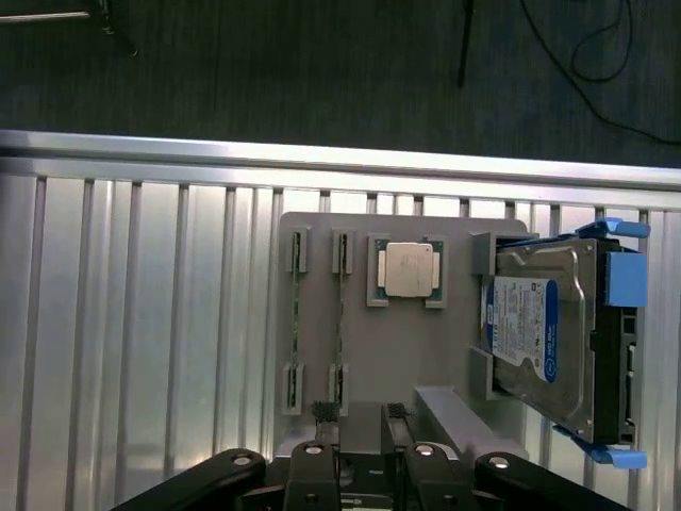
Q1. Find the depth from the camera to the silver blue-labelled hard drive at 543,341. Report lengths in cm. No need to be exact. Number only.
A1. 24

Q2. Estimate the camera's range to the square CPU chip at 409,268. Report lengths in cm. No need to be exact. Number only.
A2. 33

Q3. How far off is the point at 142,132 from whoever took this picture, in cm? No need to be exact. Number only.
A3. 118

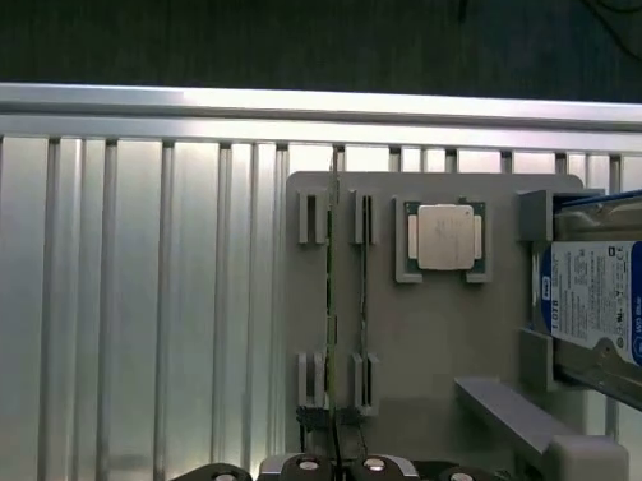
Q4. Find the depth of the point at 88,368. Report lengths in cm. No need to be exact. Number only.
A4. 34

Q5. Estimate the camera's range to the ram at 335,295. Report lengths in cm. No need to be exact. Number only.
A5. 34

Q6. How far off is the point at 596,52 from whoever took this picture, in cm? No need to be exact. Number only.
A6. 126

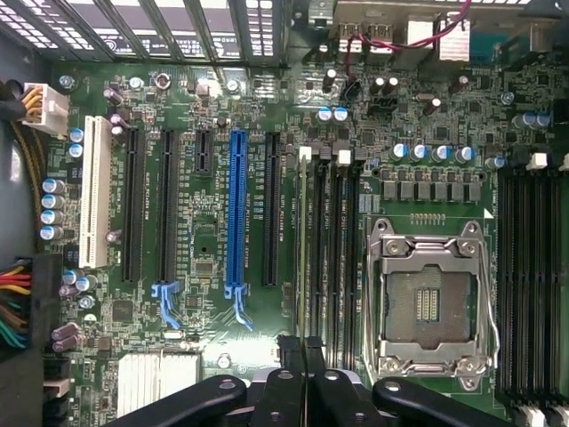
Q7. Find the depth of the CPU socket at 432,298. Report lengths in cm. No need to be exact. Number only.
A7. 21

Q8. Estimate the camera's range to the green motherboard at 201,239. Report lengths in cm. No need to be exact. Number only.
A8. 21

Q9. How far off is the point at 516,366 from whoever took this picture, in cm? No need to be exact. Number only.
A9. 21

